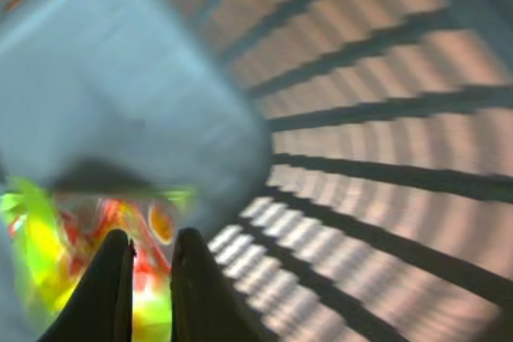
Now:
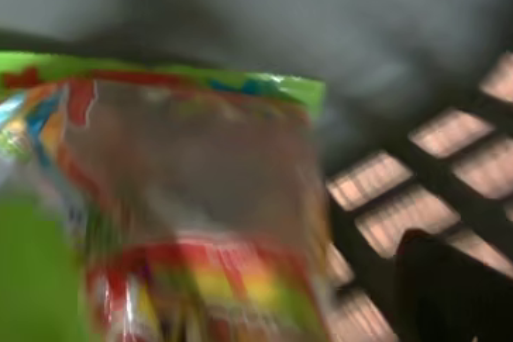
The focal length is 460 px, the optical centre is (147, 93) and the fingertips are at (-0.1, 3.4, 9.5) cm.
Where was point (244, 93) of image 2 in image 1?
[151, 196]
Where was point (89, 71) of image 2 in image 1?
[73, 192]
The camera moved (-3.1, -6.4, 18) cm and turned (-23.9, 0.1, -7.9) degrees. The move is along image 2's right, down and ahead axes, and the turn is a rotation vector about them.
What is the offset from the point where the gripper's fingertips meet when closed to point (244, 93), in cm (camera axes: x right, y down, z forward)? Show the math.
In image 1: (151, 196)
Lens distortion: small
With the camera's turn undone = (151, 196) rotated by (23.9, -0.1, 7.9) degrees = (149, 1)
Shift in x = 149 - 244 = -95 px
Pixels from centre = 149 - 147 = 2 px
Depth = (focal length × move right - pixels from centre × move ahead) / shift = (460 × (-3.1) - 2 × 18) / (-95) = (-1426 - 36) / (-95) = -1462 / (-95) = 15.4 cm
Right of the camera = (x - centre x) × depth / focal length = (244 - 147) × 15.4 / 460 = 3.2 cm
Down from the camera = (y - centre y) × depth / focal length = (93 - 93) × 15.4 / 460 = 0.0 cm
Offset = (right, down, depth) - fingertips = (3.2, 0.0, 15.4) - (-0.1, 3.4, 9.5) = (3.3, -3.4, 5.9) cm
Would closing now pinch that exact spot? no
